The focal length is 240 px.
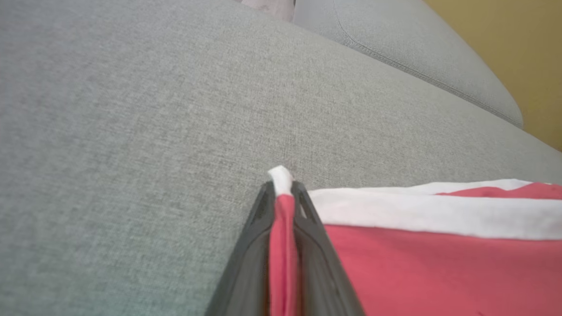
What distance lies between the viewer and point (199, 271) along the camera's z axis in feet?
0.262

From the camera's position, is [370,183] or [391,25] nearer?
[370,183]

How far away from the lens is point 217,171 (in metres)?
0.105

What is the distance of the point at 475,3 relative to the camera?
88.5 centimetres

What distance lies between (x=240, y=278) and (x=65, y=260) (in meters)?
0.058

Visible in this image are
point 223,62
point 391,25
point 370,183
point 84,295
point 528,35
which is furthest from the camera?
point 528,35

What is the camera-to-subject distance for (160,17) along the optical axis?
0.561 ft

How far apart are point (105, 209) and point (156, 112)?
51mm

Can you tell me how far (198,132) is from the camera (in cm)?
11.5

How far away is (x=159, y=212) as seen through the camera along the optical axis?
3.42 inches

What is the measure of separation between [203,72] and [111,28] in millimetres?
64

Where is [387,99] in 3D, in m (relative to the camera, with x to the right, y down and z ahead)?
(0.092, -0.050, 0.205)

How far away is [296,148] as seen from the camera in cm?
12.9

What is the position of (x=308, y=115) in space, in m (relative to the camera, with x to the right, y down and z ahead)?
(0.018, -0.027, 0.151)

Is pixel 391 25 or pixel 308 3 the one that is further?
pixel 308 3

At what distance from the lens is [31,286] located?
0.063 metres

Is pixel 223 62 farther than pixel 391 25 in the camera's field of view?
No

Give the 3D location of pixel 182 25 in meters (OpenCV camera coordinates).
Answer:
(-0.071, -0.095, 0.172)

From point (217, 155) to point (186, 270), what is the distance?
0.051 metres

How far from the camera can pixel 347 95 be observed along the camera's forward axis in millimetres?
184

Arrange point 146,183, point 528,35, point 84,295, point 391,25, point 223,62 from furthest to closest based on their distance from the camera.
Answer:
point 528,35 → point 391,25 → point 223,62 → point 146,183 → point 84,295

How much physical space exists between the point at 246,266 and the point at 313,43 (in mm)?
232

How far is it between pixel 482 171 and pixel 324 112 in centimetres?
14.0
